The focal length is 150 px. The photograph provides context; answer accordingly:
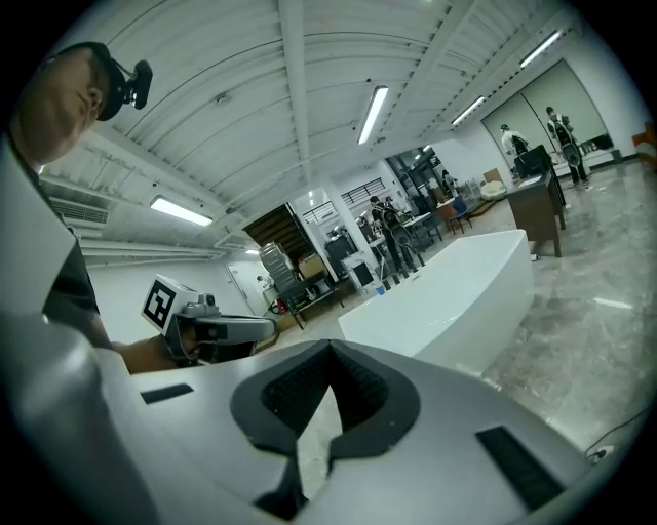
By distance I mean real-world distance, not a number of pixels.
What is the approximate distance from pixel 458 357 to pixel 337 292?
318.9 cm

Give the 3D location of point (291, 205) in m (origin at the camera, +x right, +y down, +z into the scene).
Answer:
(-1.121, -1.609, 4.024)

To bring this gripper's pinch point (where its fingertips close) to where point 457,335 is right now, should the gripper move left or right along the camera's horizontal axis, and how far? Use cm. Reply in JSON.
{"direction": "right", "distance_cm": 54.9}

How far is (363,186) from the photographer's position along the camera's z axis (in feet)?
16.87

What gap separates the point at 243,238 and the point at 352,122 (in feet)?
13.46

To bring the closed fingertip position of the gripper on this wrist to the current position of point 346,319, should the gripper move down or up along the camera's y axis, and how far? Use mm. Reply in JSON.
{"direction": "down", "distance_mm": 370}

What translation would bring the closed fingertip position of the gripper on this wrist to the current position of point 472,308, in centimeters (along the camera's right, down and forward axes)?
(63.3, 14.2, 43.3)

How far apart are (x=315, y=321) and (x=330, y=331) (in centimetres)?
72.4

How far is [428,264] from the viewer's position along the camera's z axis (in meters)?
1.21

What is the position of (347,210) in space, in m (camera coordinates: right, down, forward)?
(0.345, -1.204, 3.367)

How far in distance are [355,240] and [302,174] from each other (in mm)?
1838

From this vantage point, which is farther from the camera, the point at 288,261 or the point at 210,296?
the point at 288,261

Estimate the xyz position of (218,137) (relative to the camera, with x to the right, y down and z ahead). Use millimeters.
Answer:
(-1308, -1456, 1248)

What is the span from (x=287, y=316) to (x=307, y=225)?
2.31 metres

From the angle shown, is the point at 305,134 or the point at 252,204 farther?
the point at 252,204

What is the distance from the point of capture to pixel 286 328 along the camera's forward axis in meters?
3.46

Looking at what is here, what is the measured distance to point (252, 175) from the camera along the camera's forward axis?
2.26m

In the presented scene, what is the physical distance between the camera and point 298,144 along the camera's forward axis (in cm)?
204.1

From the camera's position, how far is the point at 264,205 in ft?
10.76

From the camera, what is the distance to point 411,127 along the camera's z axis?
2.74m

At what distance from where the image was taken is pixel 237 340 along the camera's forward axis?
0.18 m

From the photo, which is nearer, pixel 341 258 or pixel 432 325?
pixel 432 325

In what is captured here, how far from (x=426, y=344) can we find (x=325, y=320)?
2603 millimetres

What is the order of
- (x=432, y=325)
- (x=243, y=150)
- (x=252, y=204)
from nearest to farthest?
(x=432, y=325), (x=243, y=150), (x=252, y=204)

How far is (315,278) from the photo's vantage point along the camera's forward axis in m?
2.98

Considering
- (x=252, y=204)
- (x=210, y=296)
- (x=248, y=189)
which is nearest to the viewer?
(x=210, y=296)

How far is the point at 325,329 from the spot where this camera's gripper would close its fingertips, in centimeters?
272.0
